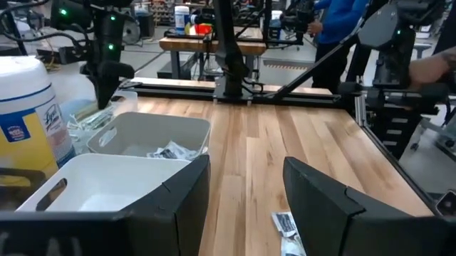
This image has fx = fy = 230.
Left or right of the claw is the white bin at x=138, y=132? Left
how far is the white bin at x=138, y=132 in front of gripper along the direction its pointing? 15 inches
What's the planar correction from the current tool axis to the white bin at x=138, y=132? Left 8 inches, then down 5 inches
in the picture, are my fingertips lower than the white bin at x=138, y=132 Yes
